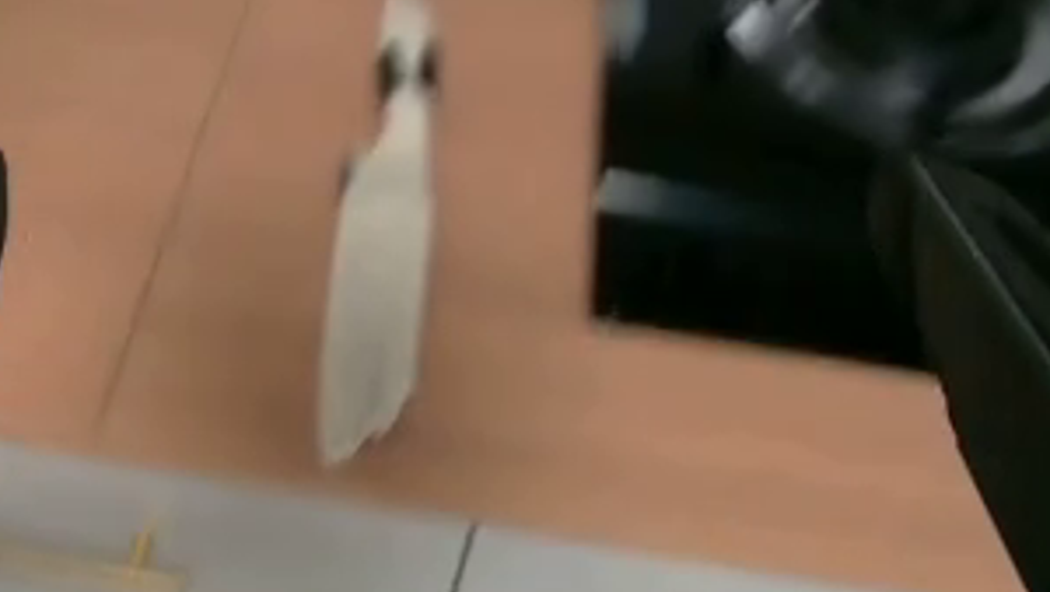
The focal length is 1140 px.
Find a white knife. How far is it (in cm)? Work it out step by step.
Pixel: (379, 274)
Endpoints: (337, 222), (431, 234)
Apparent span = √((431 − 337)² + (234 − 222)²) = 95 px
True span ≈ 4.2 cm
Distance from the camera = focal length × true span ÷ apparent span = 1140 × 4.2 ÷ 95 = 50.4 cm
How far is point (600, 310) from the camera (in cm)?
50.4
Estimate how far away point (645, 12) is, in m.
0.625
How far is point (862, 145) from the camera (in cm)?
56.5
